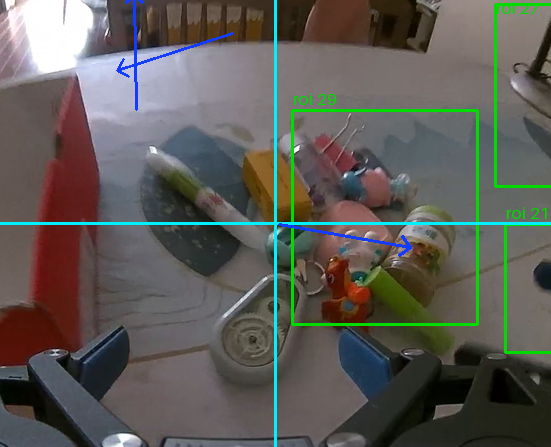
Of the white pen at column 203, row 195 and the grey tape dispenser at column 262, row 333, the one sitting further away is the white pen.
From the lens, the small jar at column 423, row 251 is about ten inches away.
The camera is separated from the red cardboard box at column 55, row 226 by seven inches.
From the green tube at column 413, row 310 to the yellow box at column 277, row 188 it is five inches.
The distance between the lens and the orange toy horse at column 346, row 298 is ten inches.
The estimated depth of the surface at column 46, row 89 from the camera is eleven inches.
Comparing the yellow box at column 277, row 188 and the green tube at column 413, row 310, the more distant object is the yellow box.
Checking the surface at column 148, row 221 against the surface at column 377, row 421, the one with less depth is the surface at column 377, row 421.
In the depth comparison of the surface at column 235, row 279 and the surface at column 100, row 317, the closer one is the surface at column 100, row 317.
